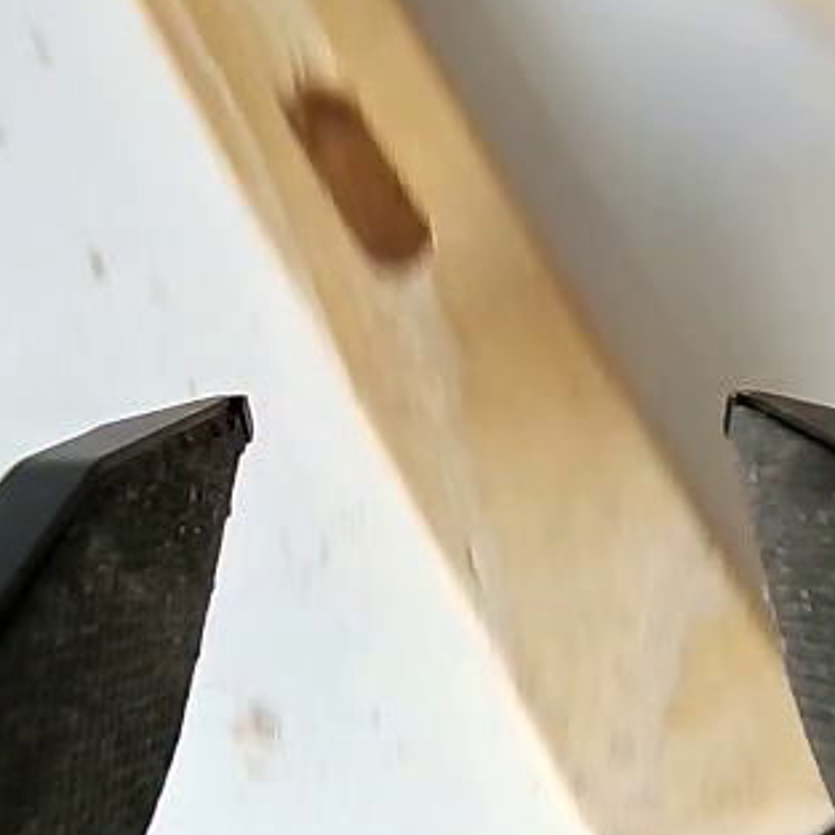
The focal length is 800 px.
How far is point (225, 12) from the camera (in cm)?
14.1
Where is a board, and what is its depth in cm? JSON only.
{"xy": [644, 673], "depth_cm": 11.5}
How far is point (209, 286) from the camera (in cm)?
14.0
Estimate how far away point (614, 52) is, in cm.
14.8
